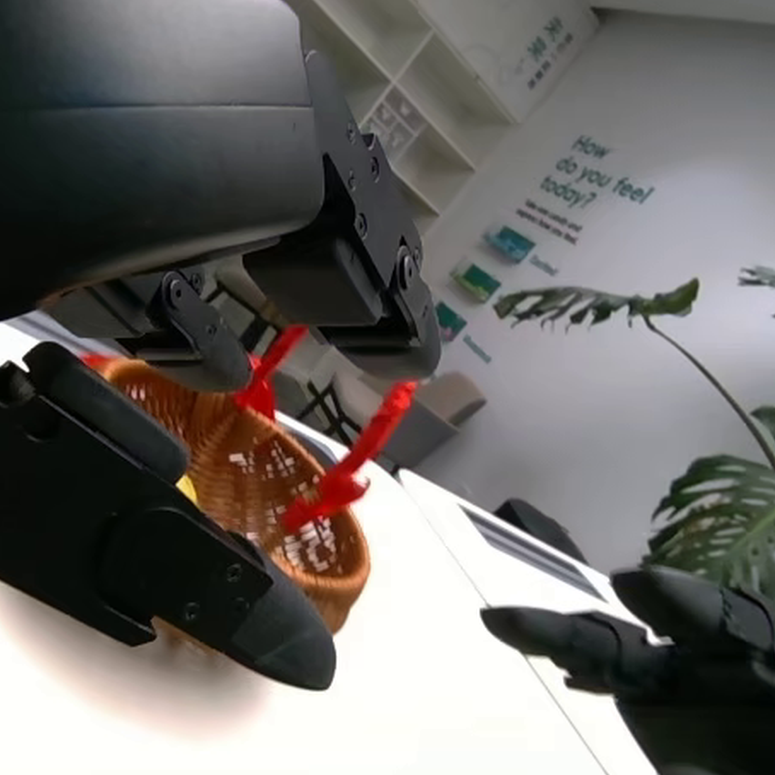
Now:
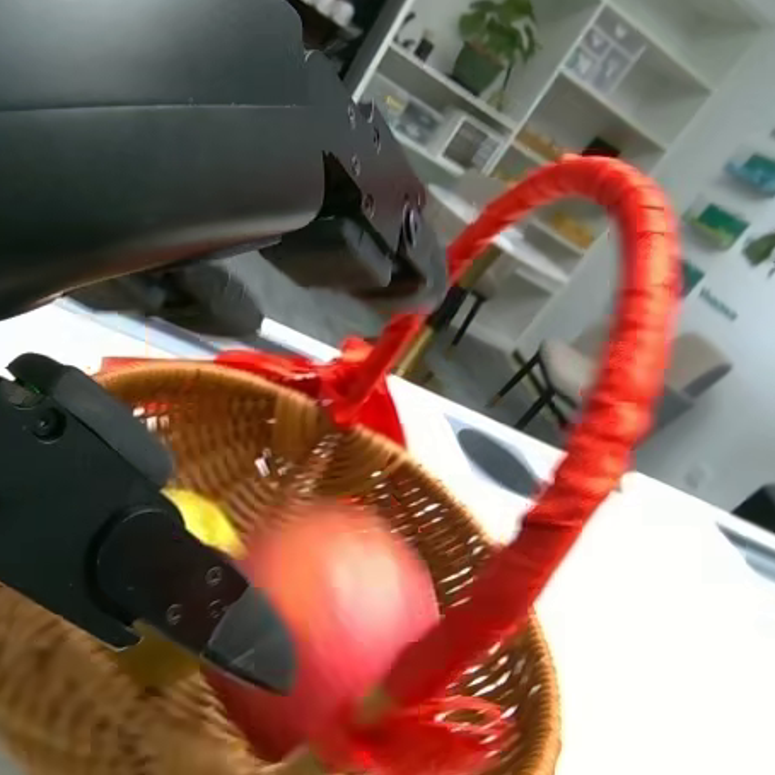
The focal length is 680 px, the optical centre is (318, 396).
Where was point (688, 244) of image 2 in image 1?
[455, 297]
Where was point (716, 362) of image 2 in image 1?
[474, 397]
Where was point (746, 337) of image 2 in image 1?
[497, 377]
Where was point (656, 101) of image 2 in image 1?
[432, 173]
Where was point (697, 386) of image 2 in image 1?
[460, 417]
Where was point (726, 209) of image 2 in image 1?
[484, 270]
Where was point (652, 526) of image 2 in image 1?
[420, 506]
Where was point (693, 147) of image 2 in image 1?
[460, 215]
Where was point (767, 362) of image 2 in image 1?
[512, 399]
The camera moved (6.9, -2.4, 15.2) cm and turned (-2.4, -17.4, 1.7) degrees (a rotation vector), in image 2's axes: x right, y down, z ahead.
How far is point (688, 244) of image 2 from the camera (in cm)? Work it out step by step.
Match in image 1: (455, 297)
Lens distortion: small
Corrected for the turn = (455, 297) rotated by (2.4, 17.4, -1.7) degrees = (690, 246)
Parallax in x = 690 - 688 = 2 px, too small to triangulate
Depth by eye: about 311.2 cm
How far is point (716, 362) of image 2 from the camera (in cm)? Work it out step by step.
Match in image 1: (474, 397)
Lens distortion: small
Corrected for the turn = (474, 397) rotated by (2.4, 17.4, -1.7) degrees = (715, 358)
Parallax in y = 358 - 362 = -4 px, too small to triangulate
Depth by eye: about 267.0 cm
